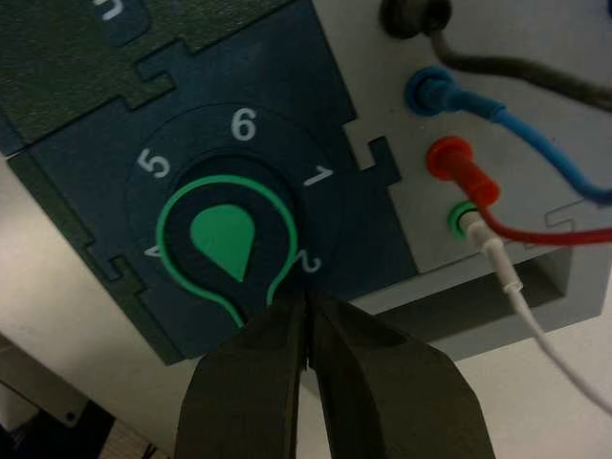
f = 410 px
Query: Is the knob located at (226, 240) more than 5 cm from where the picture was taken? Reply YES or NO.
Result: YES
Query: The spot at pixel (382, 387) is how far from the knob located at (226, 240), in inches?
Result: My estimate is 2.5 in.
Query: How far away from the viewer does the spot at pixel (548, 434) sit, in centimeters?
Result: Depth: 32.1 cm.
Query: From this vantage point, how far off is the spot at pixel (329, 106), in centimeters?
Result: It's roughly 12.3 cm from the lens.
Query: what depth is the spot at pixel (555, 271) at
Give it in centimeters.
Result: 15.9 cm, roughly.
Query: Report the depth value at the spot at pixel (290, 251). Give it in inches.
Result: Roughly 4.7 in from the viewpoint.
